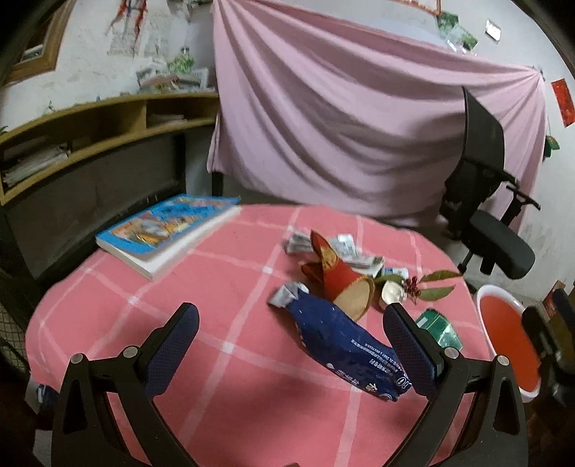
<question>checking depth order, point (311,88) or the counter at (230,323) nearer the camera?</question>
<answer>counter at (230,323)</answer>
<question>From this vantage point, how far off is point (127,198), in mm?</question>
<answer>884</answer>
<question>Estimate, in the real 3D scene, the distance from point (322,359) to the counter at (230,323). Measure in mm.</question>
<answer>81</answer>
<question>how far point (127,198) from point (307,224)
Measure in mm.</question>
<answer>1031</answer>
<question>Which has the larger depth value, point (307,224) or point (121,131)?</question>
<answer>point (121,131)</answer>
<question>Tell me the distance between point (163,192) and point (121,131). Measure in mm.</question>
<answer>600</answer>
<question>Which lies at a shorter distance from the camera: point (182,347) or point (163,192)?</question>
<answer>point (182,347)</answer>
